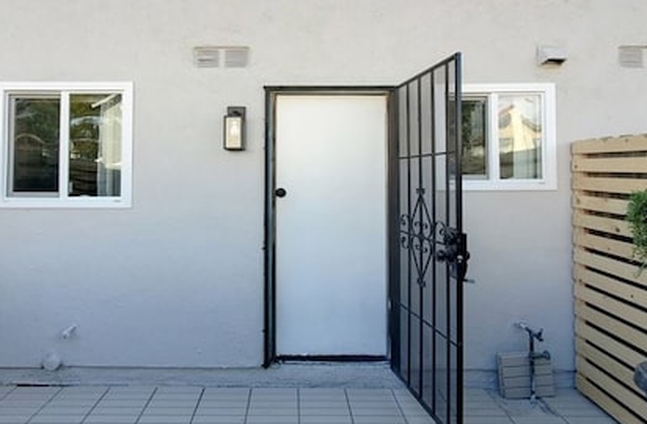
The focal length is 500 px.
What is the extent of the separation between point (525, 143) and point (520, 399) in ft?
5.85

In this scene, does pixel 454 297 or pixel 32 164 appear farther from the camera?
pixel 32 164

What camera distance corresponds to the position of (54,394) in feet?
11.1

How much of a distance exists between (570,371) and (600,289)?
0.70 m

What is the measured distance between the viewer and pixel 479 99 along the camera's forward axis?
375 cm

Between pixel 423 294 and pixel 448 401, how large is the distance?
623 millimetres

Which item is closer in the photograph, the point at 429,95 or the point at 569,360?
the point at 429,95

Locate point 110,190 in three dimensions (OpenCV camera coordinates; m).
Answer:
(-1.57, -0.16, 3.57)

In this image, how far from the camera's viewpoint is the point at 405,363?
140 inches

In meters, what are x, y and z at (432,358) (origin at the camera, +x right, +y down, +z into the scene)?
(0.65, 0.88, 3.15)

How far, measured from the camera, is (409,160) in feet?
11.1

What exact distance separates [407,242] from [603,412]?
162cm

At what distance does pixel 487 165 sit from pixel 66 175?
3.07 meters

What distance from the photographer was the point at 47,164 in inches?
139

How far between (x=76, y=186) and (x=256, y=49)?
5.44 feet

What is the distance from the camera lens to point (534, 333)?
3.61 meters

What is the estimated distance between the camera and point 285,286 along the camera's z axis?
3.76 metres

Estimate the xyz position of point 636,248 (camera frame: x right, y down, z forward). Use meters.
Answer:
(1.76, 0.20, 3.01)

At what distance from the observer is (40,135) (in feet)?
11.6

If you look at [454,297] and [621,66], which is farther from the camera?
[621,66]

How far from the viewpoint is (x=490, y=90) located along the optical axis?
3690 mm
